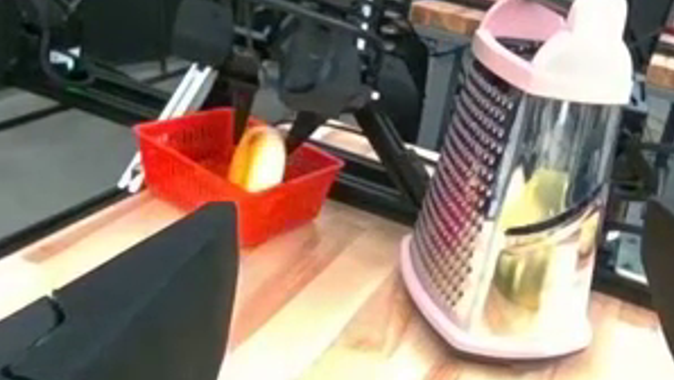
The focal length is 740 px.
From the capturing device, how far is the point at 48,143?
8.981 feet

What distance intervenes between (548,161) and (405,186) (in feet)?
0.744

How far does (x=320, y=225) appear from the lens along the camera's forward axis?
655 mm

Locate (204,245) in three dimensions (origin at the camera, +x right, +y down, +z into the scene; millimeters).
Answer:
(-16, 6, 91)

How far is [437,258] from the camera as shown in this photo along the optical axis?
1.693 ft

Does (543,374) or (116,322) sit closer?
(116,322)

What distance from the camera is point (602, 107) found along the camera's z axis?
442mm

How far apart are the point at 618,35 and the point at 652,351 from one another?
0.826 ft

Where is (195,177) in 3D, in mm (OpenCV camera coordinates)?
(-113, -12, 606)

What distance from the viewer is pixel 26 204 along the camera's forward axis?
2311 mm

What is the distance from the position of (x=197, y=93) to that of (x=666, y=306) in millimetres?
636

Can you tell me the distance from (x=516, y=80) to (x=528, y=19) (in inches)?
2.81

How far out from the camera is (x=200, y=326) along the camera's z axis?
9.2 cm

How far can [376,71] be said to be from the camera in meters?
0.532

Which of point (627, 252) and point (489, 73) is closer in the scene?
point (489, 73)

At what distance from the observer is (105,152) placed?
273.1cm

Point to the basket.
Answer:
(193,148)

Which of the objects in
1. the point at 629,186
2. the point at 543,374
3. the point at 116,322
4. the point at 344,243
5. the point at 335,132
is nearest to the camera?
the point at 116,322
